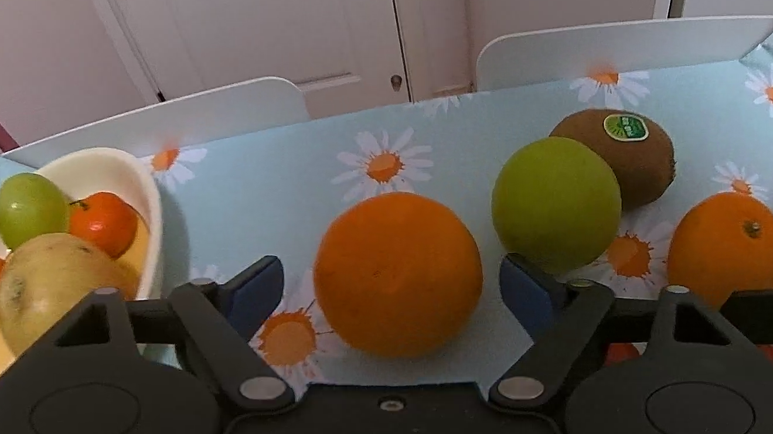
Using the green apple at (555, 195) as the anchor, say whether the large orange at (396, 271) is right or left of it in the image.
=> left
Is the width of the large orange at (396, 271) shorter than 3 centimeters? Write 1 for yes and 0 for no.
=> 0
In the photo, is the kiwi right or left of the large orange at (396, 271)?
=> right
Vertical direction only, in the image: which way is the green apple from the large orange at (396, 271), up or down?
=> up
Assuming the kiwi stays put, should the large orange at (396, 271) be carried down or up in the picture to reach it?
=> up
